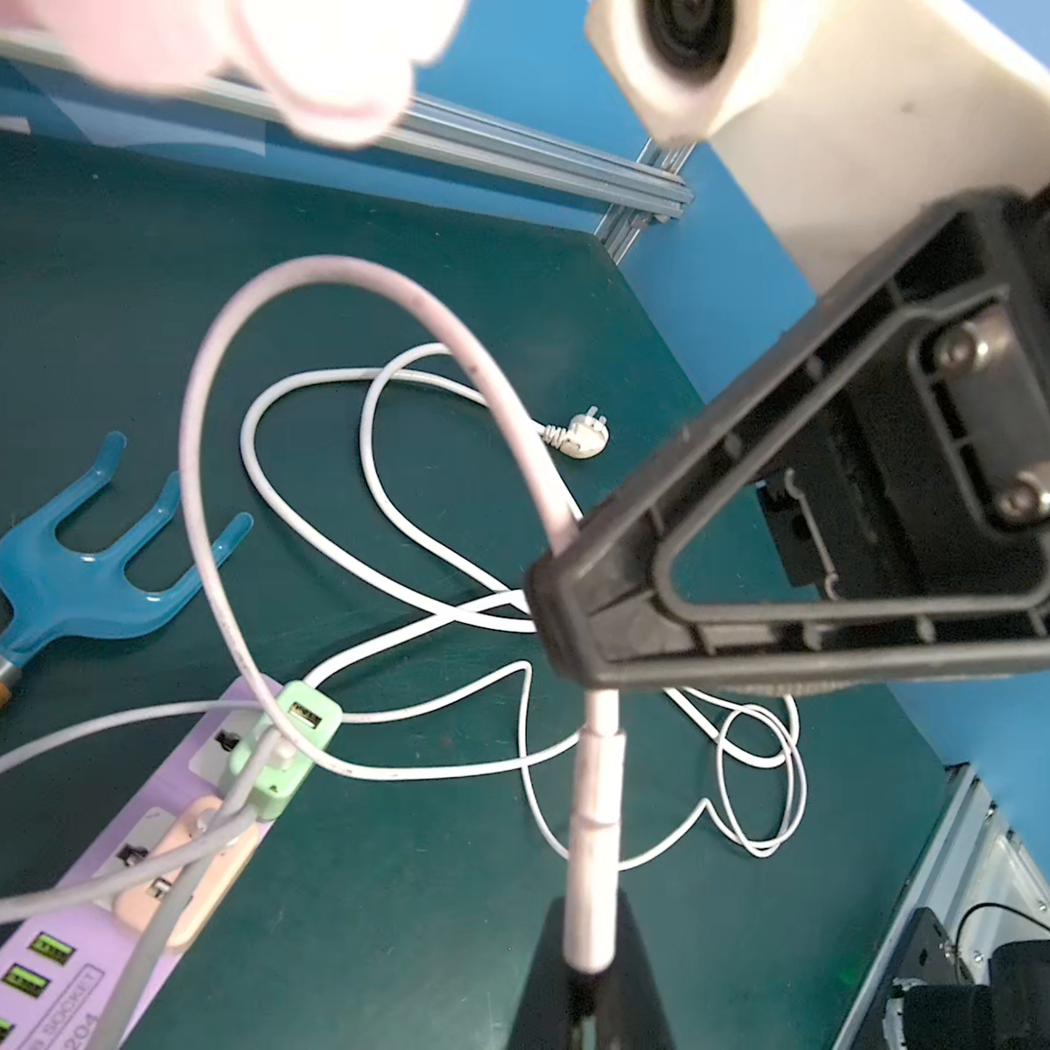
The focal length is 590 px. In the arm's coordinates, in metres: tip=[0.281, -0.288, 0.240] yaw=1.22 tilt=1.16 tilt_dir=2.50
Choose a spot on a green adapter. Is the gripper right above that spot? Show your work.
Green adapter: pixel (276, 781)
Going straight down, the gripper lands at: (302, 968)
Error right in the image ≈ -0.036 m
Error up in the image ≈ 0.051 m
Image right, in the arm's axes = (cos(yaw), sin(yaw)) = (cos(1.22), sin(1.22)) = (0.344, 0.939)
Image up, in the arm's axes = (-sin(yaw), cos(yaw)) = (-0.939, 0.344)
Move = error right × image right + error up × image up = -0.036 × (0.344, 0.939) + 0.051 × (-0.939, 0.344) = (-0.060, -0.016) m
Target = tip + move = (0.281, -0.288) + (-0.060, -0.016) = (0.221, -0.304) m
Distance to move = √((-0.060)² + (-0.016)²) = 0.062 m
Lined up (within 0.02 m)? 0.062 ≥ 0.02, so no
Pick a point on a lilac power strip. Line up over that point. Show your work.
Lilac power strip: pixel (58, 965)
Going straight down, the gripper lands at: (302, 968)
Error right in the image ≈ -0.082 m
Error up in the image ≈ -0.002 m
Image right, in the arm's axes = (cos(yaw), sin(yaw)) = (cos(1.22), sin(1.22)) = (0.344, 0.939)
Image up, in the arm's axes = (-sin(yaw), cos(yaw)) = (-0.939, 0.344)
Move = error right × image right + error up × image up = -0.082 × (0.344, 0.939) + (-0.002) × (-0.939, 0.344) = (-0.026, -0.078) m
Target = tip + move = (0.281, -0.288) + (-0.026, -0.078) = (0.255, -0.366) m
Distance to move = √((-0.026)² + (-0.078)²) = 0.082 m
Already lined up (within 0.02 m)? 0.082 ≥ 0.02, so no
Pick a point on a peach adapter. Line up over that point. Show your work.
Peach adapter: pixel (218, 881)
Going straight down, the gripper lands at: (302, 968)
Error right in the image ≈ -0.043 m
Error up in the image ≈ 0.022 m
Image right, in the arm's axes = (cos(yaw), sin(yaw)) = (cos(1.22), sin(1.22)) = (0.344, 0.939)
Image up, in the arm's axes = (-sin(yaw), cos(yaw)) = (-0.939, 0.344)
Move = error right × image right + error up × image up = -0.043 × (0.344, 0.939) + 0.022 × (-0.939, 0.344) = (-0.035, -0.033) m
Target = tip + move = (0.281, -0.288) + (-0.035, -0.033) = (0.246, -0.321) m
Distance to move = √((-0.035)² + (-0.033)²) = 0.048 m
Already lined up (within 0.02 m)? 0.048 ≥ 0.02, so no
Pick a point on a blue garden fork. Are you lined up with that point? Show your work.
Blue garden fork: pixel (65, 582)
Going straight down, the gripper lands at: (302, 968)
Error right in the image ≈ -0.134 m
Error up in the image ≈ 0.130 m
Image right, in the arm's axes = (cos(yaw), sin(yaw)) = (cos(1.22), sin(1.22)) = (0.344, 0.939)
Image up, in the arm's axes = (-sin(yaw), cos(yaw)) = (-0.939, 0.344)
Move = error right × image right + error up × image up = -0.134 × (0.344, 0.939) + 0.130 × (-0.939, 0.344) = (-0.168, -0.081) m
Target = tip + move = (0.281, -0.288) + (-0.168, -0.081) = (0.113, -0.369) m
Distance to move = √((-0.168)² + (-0.081)²) = 0.187 m
Lined up (within 0.02 m)? 0.187 ≥ 0.02, so no
